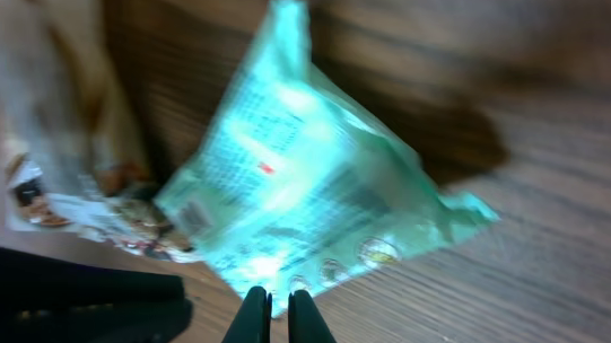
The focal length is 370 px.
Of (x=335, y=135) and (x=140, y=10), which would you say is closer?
(x=335, y=135)

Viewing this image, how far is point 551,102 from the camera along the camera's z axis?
0.306 ft

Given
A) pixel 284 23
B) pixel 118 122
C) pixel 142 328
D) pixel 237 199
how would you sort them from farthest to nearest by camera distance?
pixel 118 122, pixel 237 199, pixel 142 328, pixel 284 23

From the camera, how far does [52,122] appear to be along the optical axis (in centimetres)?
14.9

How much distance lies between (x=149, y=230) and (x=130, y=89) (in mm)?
71

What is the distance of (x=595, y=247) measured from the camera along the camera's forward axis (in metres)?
0.104

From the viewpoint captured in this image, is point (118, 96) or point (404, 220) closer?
point (404, 220)

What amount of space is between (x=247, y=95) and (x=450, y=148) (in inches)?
2.47

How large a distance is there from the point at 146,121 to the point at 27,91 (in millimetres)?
51

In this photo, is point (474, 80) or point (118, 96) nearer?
point (474, 80)

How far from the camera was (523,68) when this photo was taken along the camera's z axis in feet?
0.305

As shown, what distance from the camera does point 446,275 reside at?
13.3cm

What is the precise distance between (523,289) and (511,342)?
0.085 feet

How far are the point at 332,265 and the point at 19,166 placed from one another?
226mm

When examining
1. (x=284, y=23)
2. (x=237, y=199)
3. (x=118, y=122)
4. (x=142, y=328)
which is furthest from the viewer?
(x=118, y=122)

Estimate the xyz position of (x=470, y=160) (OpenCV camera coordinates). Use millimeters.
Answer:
(49, -3, 110)

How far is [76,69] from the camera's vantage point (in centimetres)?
14.2

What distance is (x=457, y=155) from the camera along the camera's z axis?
4.38 inches

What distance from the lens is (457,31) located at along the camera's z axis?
9.6cm

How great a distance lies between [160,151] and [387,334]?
0.461 ft

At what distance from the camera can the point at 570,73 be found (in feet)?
0.292

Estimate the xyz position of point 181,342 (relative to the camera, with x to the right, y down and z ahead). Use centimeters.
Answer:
(-10.3, 14.2, 29.7)

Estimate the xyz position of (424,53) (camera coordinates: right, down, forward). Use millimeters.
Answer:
(33, -33, 103)
